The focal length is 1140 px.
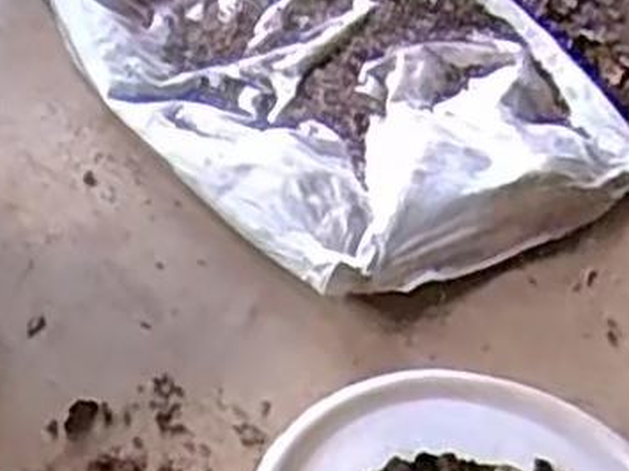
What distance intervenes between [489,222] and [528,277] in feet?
0.226

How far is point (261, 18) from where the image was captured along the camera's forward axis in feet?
4.909

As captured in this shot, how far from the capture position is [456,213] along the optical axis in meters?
1.158

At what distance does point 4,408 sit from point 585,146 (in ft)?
2.289

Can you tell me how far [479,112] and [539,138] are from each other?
0.076m

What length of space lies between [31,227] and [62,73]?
266mm

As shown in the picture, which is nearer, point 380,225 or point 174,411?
point 174,411

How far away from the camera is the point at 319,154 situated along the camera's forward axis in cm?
126.3

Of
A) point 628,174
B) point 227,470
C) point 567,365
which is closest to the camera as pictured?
point 227,470

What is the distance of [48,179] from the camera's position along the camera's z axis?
123.8 centimetres

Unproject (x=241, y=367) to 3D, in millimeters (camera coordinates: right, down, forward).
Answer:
(-67, 121, 1054)

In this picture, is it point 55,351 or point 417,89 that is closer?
point 55,351

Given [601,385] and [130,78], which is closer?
[601,385]

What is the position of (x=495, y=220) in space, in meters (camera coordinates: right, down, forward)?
(0.183, -0.015, 1.165)

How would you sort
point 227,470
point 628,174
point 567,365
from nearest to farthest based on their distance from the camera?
1. point 227,470
2. point 567,365
3. point 628,174

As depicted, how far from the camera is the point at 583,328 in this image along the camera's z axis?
1.121m

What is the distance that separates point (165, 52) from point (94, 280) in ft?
1.278

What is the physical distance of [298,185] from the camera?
1168mm

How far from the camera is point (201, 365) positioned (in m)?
1.054

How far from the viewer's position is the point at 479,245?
45.38 inches

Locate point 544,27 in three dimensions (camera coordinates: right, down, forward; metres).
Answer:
(0.294, -0.266, 1.459)

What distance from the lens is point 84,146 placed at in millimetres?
1274

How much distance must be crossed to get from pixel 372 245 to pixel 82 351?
0.301 metres
